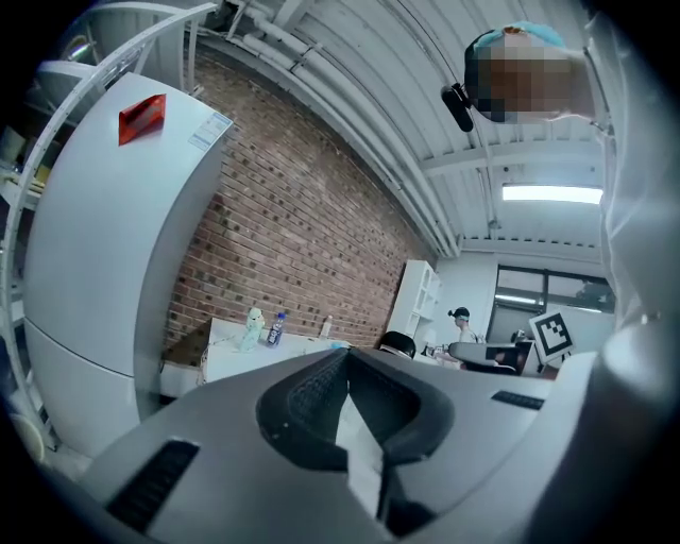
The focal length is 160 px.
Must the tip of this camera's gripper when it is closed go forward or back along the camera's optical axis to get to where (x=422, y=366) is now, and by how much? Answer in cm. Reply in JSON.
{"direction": "back", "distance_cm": 3.5}

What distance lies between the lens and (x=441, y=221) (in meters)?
1.881

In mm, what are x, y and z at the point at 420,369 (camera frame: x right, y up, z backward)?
(42, -53, -72)

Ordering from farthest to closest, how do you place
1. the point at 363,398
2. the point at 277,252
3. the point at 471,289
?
the point at 471,289
the point at 277,252
the point at 363,398

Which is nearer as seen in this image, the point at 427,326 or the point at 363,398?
the point at 363,398

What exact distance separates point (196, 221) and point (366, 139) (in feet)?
4.866

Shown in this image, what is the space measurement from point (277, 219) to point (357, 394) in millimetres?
1134

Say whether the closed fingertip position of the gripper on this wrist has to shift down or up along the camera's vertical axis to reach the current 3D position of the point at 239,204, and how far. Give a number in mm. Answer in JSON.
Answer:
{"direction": "up", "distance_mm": 463}

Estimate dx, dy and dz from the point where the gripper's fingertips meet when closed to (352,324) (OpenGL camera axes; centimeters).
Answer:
(11.6, -50.8, -147.4)

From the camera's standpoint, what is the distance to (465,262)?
8.144ft

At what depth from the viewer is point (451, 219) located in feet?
7.450

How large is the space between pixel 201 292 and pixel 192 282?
0.081 metres

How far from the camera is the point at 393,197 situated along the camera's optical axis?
6.042 feet

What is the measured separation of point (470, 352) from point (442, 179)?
2229 millimetres

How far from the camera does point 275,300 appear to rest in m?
1.088

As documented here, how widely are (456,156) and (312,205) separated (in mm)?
1552

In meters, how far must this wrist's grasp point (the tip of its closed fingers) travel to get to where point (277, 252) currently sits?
1.069

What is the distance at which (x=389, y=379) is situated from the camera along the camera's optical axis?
6.9 cm

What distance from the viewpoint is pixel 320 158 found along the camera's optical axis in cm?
118.4

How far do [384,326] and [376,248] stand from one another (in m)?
1.003

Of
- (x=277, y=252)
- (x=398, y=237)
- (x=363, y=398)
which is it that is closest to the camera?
(x=363, y=398)

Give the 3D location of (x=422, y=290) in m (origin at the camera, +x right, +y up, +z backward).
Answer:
(1.021, -0.261, -1.859)

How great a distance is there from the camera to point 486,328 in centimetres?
191.7

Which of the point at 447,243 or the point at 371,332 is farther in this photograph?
the point at 447,243

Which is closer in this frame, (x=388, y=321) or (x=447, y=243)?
(x=388, y=321)

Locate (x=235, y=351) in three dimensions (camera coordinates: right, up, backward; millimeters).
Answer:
(-478, -374, -613)

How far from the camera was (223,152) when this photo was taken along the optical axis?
29.50 inches
